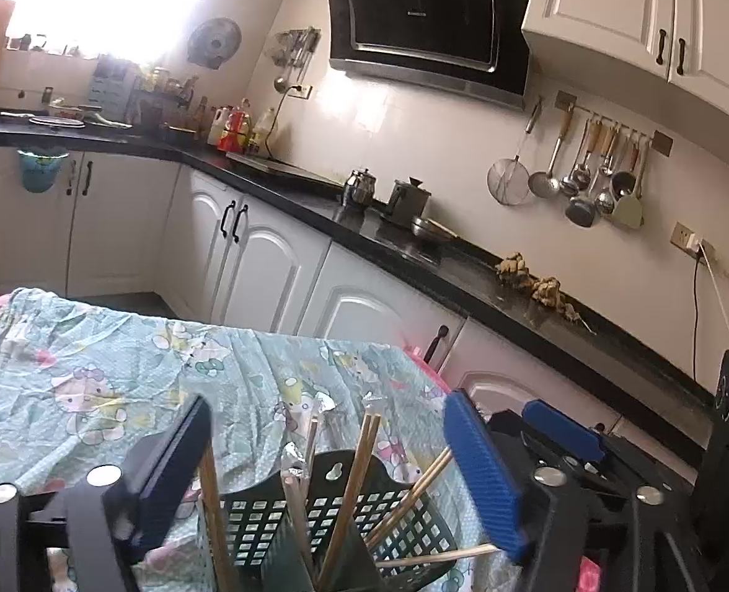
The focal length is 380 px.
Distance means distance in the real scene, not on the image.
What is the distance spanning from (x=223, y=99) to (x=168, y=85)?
1.157ft

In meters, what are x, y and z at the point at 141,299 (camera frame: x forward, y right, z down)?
(1.415, -0.933, 0.011)

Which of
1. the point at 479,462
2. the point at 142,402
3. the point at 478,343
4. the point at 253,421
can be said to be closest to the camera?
the point at 479,462

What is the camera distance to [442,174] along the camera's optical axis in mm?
1339

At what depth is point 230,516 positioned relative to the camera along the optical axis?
0.697 feet

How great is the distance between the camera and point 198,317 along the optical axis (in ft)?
4.36

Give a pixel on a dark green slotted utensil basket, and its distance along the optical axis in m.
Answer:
(279, 538), 0.228 m

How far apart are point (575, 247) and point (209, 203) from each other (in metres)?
1.24

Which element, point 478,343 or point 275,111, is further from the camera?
point 275,111

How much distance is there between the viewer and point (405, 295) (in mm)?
842

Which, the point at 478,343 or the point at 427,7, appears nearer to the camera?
the point at 478,343

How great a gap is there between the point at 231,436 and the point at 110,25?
190.6 centimetres

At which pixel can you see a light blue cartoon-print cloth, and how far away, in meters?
(87,383), 0.354 meters

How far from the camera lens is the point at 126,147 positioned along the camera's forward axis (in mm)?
1100

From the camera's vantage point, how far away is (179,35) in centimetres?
141.7

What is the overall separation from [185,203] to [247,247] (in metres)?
0.41

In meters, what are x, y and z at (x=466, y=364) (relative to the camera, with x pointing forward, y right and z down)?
(0.771, 0.214, 0.141)

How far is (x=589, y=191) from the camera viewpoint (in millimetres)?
1052

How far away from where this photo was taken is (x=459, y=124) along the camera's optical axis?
1.28m
